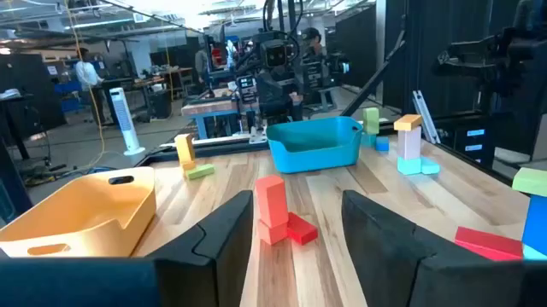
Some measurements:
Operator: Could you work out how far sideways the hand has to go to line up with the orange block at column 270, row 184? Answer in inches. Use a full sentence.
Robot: Relative to the jaws, the side-to-side position of the orange block at column 270, row 184 is 0.7 in left.
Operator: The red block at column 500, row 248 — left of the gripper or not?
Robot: No.
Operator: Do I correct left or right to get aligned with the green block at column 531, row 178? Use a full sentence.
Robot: To center on the green block at column 531, row 178, the arm must translate right.
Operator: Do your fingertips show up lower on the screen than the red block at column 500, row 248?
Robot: No.
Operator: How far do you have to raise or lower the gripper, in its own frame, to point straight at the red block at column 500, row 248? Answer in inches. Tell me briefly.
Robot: The gripper should go 5.6 in down.
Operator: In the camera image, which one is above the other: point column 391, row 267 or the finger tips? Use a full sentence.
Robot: The finger tips appear above point column 391, row 267 in the camera image.
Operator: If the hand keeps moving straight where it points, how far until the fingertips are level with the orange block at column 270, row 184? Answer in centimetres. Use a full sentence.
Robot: For the fingertips to be even with the orange block at column 270, row 184, the arm must advance 22.2 cm.
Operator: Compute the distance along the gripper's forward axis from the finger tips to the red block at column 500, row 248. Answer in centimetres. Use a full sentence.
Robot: The axial distance from the jaws to the red block at column 500, row 248 is 15.2 cm.
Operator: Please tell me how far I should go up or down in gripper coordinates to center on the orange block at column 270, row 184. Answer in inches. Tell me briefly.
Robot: You'd move 3.9 in down.
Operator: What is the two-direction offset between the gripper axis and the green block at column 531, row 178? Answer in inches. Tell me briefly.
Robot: Move 9.1 in right and 2.1 in down.
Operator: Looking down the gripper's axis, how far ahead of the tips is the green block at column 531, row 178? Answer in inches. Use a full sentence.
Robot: Along where the gripper points, the separation between its tips and the green block at column 531, row 178 is 5.5 in.
